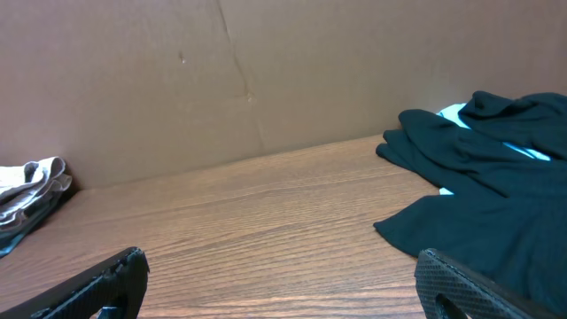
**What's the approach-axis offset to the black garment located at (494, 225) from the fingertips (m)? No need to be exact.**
about 0.17 m

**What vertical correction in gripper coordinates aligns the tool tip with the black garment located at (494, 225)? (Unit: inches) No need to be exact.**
down by 5 in

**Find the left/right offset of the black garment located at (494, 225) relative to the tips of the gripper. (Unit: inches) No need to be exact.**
right by 9 in

